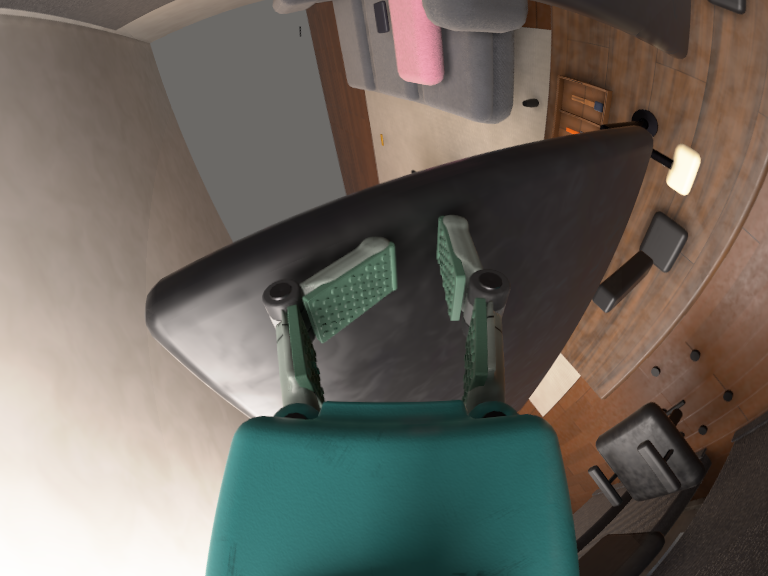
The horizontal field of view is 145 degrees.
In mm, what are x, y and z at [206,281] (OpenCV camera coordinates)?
(-73, -3, 110)

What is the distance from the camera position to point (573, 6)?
88mm

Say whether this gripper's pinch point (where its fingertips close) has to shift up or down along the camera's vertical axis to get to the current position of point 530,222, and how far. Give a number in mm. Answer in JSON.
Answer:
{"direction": "up", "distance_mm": 27}

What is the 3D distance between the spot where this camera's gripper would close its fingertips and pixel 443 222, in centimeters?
2.6

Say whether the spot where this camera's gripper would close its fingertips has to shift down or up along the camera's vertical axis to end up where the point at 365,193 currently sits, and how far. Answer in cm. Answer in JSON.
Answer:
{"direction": "up", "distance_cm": 2.8}

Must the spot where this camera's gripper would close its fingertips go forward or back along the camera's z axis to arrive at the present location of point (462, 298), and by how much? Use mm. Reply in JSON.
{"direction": "back", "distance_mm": 24}

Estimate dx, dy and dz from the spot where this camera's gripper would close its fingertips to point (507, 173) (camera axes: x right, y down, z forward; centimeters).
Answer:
(5.9, -4.6, 0.8)

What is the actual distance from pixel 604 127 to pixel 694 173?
0.201 m

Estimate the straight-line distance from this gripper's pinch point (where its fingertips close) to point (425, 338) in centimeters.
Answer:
8.5

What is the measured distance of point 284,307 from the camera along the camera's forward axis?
0.099 meters

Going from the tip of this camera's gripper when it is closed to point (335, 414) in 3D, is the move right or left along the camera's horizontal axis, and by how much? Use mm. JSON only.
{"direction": "left", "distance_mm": 16}

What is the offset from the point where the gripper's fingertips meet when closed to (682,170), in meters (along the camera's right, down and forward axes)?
(0.509, -0.188, 0.176)

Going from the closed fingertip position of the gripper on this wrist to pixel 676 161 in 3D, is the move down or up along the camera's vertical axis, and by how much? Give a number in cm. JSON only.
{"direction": "up", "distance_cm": 20.5}

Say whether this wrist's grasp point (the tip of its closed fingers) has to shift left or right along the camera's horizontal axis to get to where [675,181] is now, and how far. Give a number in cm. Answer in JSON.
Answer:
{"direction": "right", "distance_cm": 51.0}

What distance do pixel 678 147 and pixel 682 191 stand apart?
7.9 centimetres

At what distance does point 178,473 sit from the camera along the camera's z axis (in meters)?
1.362

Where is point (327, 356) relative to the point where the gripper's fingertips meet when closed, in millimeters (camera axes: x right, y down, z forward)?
(-37, 53, 30)

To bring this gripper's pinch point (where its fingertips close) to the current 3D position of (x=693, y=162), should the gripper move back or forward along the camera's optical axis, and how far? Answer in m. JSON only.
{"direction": "forward", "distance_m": 0.149}

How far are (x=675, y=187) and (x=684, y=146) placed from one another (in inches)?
3.12

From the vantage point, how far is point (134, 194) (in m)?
2.169
